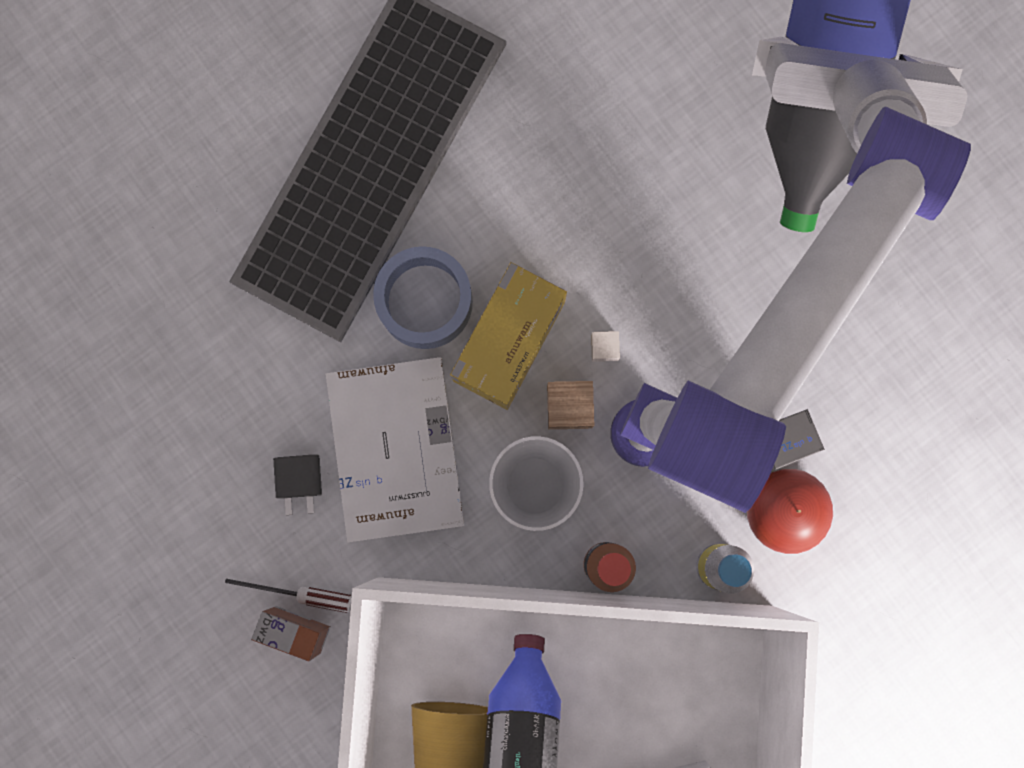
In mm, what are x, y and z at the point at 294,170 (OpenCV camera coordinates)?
(-224, -220, 1453)

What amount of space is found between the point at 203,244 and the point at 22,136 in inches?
8.79

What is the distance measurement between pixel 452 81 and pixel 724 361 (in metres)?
0.403

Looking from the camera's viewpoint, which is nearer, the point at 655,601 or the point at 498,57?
the point at 655,601

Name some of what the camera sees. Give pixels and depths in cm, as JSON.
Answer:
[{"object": "cup", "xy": [536, 483], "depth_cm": 143.1}]

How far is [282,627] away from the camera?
4.404ft

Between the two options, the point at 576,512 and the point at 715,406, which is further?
the point at 576,512

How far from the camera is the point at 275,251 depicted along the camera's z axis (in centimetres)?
144.5

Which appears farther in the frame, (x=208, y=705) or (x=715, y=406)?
(x=208, y=705)

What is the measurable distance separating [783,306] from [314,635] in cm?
71.4

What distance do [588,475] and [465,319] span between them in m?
0.202

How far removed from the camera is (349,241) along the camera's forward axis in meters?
1.443

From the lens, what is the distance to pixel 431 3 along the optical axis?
4.818ft

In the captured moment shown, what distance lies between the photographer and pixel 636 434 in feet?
4.079

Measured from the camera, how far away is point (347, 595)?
1.414 metres

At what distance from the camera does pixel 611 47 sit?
1477 millimetres

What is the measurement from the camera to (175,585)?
142.8 cm

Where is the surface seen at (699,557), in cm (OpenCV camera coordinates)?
(18.8, 17.4, 141.7)
